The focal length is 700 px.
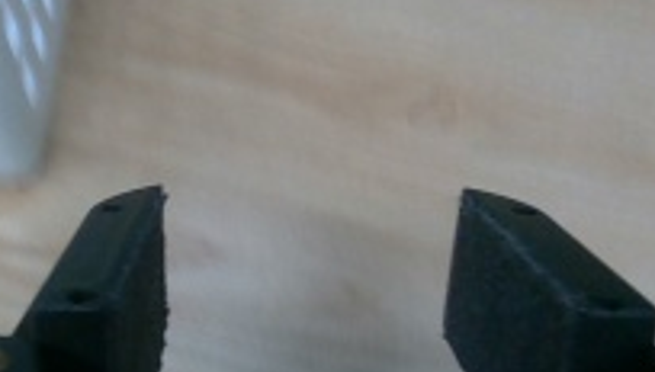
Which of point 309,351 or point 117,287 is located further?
point 309,351

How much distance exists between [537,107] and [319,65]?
59 mm

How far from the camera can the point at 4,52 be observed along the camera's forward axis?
0.469 ft

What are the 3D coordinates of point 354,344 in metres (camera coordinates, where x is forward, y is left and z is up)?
(0.151, -0.005, -0.034)

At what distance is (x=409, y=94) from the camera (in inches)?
7.60

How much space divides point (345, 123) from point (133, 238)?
0.353ft

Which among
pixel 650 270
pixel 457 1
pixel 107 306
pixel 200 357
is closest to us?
pixel 107 306

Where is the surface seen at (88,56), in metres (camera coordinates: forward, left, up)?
(0.192, 0.068, 0.037)

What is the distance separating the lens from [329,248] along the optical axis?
0.164m

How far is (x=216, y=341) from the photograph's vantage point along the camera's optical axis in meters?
0.148

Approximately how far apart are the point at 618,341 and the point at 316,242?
9.5 cm

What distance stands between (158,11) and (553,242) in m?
0.151

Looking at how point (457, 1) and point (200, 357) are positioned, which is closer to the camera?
point (200, 357)

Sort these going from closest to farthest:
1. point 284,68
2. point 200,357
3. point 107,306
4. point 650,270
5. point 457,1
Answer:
point 107,306, point 200,357, point 650,270, point 284,68, point 457,1

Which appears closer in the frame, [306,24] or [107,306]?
[107,306]

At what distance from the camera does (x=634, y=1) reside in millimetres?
221

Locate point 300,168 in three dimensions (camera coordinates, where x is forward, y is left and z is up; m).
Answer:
(0.176, 0.007, 0.004)

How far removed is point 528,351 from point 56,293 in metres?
0.054

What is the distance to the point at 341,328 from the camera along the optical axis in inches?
6.02

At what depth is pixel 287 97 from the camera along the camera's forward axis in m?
0.189

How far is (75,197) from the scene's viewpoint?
16.6 cm

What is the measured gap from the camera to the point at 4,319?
147mm

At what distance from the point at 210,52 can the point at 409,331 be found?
0.096 meters
